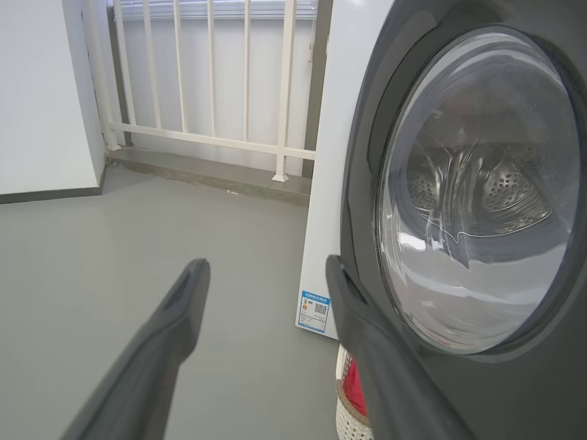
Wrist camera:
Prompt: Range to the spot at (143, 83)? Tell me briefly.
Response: 137.7 cm from the camera.

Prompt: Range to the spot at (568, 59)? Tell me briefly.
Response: 16.4 cm from the camera.

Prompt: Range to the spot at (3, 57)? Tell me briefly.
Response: 95.0 cm from the camera.

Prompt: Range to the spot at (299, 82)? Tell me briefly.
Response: 115.7 cm from the camera.

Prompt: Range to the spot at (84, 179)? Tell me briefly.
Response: 123.5 cm from the camera.

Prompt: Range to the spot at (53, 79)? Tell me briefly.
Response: 103.9 cm from the camera.

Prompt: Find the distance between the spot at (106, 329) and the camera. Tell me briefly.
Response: It's roughly 66.1 cm from the lens.

